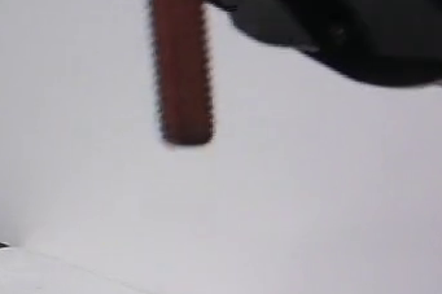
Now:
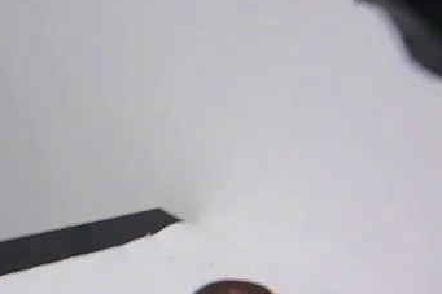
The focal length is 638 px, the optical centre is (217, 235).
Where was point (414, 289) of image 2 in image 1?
[241, 280]
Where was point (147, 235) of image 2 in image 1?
out of view
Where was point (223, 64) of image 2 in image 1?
[22, 80]
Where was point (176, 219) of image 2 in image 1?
out of view
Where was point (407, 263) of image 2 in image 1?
[232, 256]
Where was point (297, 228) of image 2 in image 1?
[124, 238]
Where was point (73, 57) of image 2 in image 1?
out of view
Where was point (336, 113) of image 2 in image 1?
[143, 121]
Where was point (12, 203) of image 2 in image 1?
out of view
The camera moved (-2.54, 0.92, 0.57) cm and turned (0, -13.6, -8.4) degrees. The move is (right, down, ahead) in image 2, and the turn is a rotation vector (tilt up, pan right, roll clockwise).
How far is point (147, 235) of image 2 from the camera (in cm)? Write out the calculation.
In image 1: out of view, so can't triangulate
Depth by eye ≈ 87.0 cm
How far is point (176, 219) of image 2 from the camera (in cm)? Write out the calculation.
In image 1: out of view, so can't triangulate
Depth by eye ≈ 93.0 cm
